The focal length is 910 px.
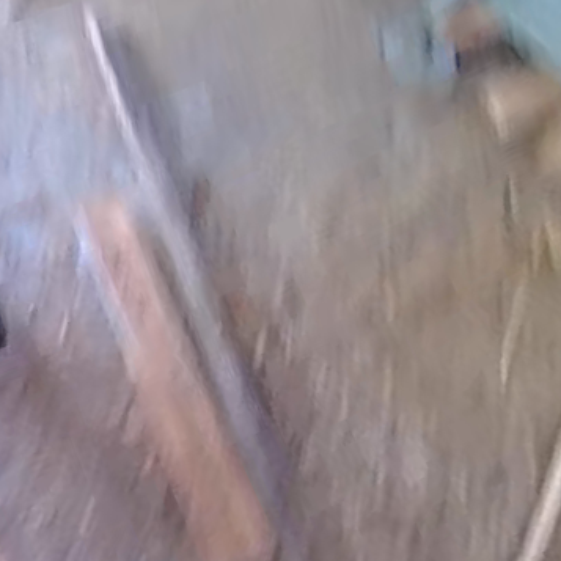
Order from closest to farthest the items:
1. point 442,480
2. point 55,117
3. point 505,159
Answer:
point 442,480
point 55,117
point 505,159

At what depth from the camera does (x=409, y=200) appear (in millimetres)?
1253

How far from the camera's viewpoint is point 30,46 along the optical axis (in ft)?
3.963

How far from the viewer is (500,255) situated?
1.246 metres

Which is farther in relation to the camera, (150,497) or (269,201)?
(269,201)

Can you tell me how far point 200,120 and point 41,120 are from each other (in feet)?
0.695

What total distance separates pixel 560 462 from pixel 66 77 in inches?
30.53

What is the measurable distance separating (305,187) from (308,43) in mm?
249

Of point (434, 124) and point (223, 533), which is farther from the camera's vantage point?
point (434, 124)

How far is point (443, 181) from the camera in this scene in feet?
4.200

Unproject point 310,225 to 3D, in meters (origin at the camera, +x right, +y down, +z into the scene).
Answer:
(0.037, -0.073, 1.201)

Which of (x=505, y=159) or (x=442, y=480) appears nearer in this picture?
(x=442, y=480)

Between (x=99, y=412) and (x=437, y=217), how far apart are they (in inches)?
21.02

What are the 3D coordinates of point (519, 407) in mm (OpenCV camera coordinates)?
(280, 150, 1133)

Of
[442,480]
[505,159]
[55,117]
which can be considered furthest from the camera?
[505,159]

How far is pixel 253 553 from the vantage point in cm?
95.3

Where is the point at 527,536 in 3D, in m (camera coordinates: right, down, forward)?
(0.264, 0.277, 1.043)

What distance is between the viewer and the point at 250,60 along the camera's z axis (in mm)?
1293

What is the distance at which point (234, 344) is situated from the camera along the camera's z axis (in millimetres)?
1050

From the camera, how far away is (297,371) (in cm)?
108.1

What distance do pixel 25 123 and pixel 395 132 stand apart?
0.509m

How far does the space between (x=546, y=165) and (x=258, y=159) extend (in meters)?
0.403

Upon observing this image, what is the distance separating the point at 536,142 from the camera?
1.312 meters
